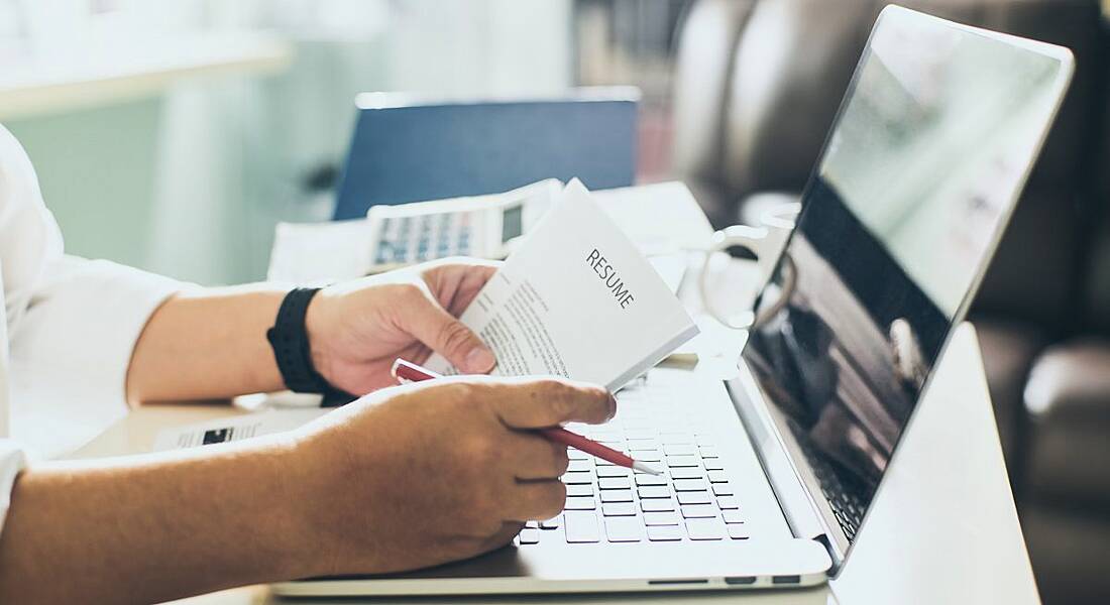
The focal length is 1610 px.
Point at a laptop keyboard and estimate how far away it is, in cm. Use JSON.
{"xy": [645, 493], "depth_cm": 89.1}
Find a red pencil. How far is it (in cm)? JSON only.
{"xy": [553, 435], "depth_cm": 82.3}
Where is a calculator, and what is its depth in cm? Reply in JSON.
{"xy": [455, 226], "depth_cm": 129.1}
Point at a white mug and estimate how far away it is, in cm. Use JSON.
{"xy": [765, 261], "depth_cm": 120.3}
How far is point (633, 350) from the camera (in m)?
0.88
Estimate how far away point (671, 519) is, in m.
0.86
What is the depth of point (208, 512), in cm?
80.7
